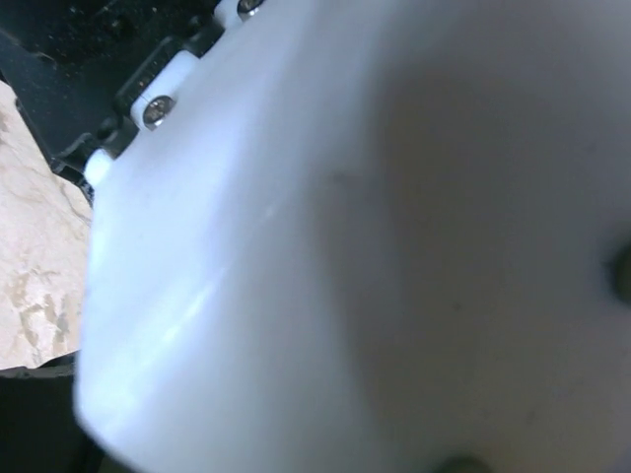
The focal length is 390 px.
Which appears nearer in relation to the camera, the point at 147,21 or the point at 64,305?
the point at 147,21

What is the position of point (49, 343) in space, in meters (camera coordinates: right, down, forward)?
(-0.180, 0.066, 0.252)

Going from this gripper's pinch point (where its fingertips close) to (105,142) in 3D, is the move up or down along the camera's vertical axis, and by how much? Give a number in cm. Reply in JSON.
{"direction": "up", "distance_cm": 3.4}

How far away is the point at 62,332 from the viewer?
0.248m

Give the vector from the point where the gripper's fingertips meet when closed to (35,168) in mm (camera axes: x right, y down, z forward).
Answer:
(-177, -63, 88)

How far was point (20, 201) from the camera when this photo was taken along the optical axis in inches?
9.57

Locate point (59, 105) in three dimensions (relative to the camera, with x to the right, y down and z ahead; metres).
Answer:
(-0.044, -0.023, 0.064)

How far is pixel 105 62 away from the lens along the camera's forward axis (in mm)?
62

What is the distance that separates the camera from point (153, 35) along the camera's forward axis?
0.061 m

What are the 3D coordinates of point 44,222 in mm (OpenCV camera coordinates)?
(-175, -13, 241)

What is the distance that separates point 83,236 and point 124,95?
21.1 cm

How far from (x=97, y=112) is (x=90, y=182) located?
0.011 meters

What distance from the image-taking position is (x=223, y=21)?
6.0cm

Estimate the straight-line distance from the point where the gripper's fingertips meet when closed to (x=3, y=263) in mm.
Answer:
234

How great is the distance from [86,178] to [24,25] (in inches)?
1.04

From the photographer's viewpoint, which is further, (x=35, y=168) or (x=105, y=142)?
(x=35, y=168)

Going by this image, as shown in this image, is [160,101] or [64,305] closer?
[160,101]

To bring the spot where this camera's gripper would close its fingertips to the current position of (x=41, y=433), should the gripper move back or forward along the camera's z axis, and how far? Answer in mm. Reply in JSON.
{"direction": "back", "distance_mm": 96}

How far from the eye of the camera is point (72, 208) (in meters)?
0.234

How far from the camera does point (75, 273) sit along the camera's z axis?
24.0cm

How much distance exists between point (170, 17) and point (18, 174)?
0.809 feet

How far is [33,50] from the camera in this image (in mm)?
63

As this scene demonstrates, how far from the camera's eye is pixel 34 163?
0.778 feet
